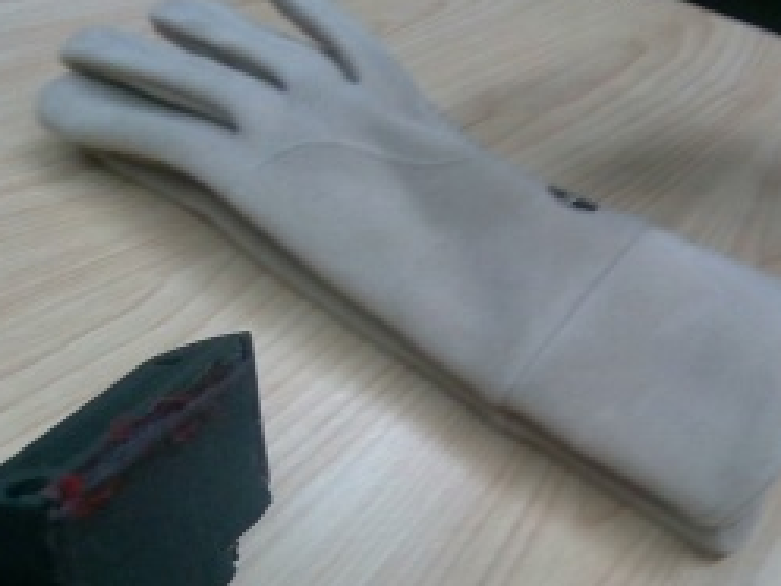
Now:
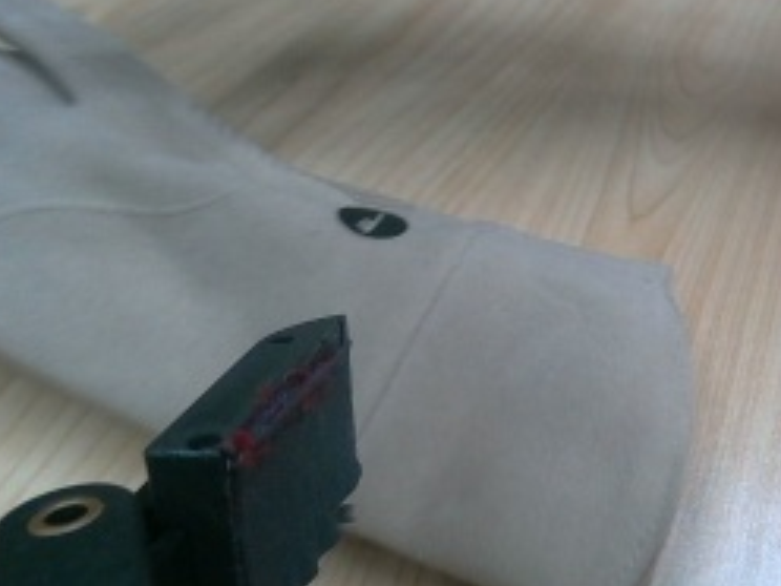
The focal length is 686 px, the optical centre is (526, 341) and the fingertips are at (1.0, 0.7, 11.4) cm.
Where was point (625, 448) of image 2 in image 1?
[756, 397]
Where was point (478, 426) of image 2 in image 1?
[637, 357]
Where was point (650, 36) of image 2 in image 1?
out of view
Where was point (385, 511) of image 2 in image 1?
[554, 405]
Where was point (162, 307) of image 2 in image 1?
[403, 228]
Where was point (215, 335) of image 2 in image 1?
[440, 255]
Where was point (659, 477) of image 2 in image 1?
out of view
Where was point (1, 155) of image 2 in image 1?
[305, 106]
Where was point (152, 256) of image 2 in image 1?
[402, 193]
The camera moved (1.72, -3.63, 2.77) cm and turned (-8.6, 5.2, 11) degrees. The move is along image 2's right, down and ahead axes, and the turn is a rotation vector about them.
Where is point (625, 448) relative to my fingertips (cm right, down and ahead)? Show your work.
Same point in image 1: (756, 397)
Lens distortion: small
Without the rotation = (756, 397) rotated by (8.6, -5.2, -11) degrees = (686, 256)
Shift in y = 256 − 448 = -192 px
Pixels from centre = 256 − 341 = -85 px
Depth = (focal length × move down − pixels from centre × move ahead) / shift = (686 × (-3.63) − (-85) × 2.77) / (-192) = (-2490.18 − (-235.45)) / (-192) = -2254.73 / (-192) = 11.7 cm
Right of the camera = (x − centre x) × depth / focal length = (625 − 526) × 11.7 / 686 = 1.7 cm
Down from the camera = (y − centre y) × depth / focal length = (448 − 341) × 11.7 / 686 = 1.8 cm
Offset = (right, down, depth) − fingertips = (1.7, 1.8, 11.7) − (1.0, 0.7, 11.4) = (0.7, 1.1, 0.3) cm
Between the fingers? maybe
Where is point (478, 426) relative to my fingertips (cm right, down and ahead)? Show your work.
Same point in image 1: (637, 357)
Lens distortion: small
Without the rotation = (637, 357) rotated by (8.6, -5.2, -11) degrees = (566, 239)
Shift in y = 239 − 426 = -187 px
Pixels from centre = 239 − 341 = -102 px
Depth = (focal length × move down − pixels from centre × move ahead) / shift = (686 × (-3.63) − (-102) × 2.77) / (-187) = (-2490.18 − (-282.54)) / (-187) = -2207.64 / (-187) = 11.8 cm
Right of the camera = (x − centre x) × depth / focal length = (478 − 526) × 11.8 / 686 = -0.8 cm
Down from the camera = (y − centre y) × depth / focal length = (426 − 341) × 11.8 / 686 = 1.5 cm
Offset = (right, down, depth) − fingertips = (-0.8, 1.5, 11.8) − (1.0, 0.7, 11.4) = (-1.8, 0.8, 0.4) cm
Between the fingers? yes
